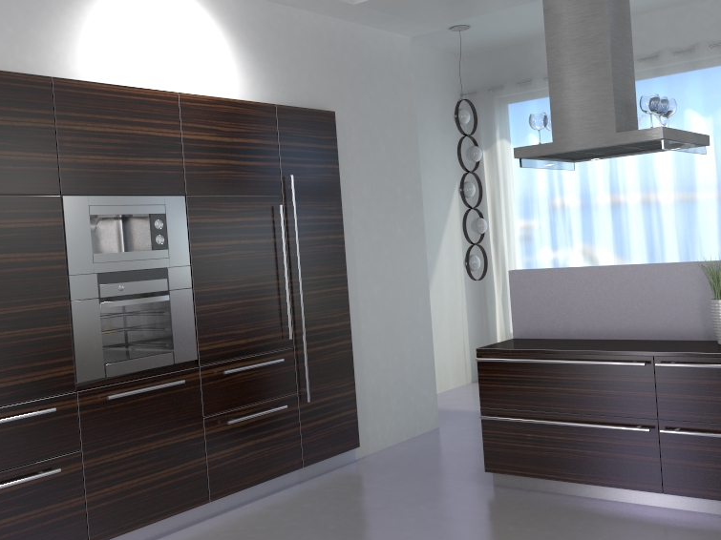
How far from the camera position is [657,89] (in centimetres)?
777

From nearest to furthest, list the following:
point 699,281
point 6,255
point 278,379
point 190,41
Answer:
point 6,255 < point 699,281 < point 190,41 < point 278,379

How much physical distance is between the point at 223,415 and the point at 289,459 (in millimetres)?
656

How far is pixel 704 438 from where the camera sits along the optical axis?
14.3ft

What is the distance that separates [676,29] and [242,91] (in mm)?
4434

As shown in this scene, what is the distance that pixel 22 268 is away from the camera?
4.13m

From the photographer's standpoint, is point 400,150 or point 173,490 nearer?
point 173,490

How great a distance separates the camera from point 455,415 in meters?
7.38

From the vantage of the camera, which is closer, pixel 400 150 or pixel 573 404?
pixel 573 404

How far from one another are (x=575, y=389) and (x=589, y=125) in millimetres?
1631

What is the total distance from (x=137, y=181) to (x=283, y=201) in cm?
114

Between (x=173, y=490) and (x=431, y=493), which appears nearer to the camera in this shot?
(x=173, y=490)

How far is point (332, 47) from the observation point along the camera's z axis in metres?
6.10

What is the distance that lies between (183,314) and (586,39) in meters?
2.94

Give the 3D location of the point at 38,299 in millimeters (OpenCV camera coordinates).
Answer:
(-1580, 143, 4194)

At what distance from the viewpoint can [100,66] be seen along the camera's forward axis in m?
4.59

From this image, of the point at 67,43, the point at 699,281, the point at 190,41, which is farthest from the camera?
the point at 190,41

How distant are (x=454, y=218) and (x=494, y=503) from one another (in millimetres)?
4419

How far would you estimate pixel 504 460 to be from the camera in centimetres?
510

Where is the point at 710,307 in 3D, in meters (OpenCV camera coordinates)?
(1.91, 0.21, 4.58)

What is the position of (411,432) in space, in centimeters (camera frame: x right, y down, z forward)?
(40, 128, 665)

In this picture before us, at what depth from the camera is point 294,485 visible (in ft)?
18.3

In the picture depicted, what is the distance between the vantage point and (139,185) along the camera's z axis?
4682 millimetres
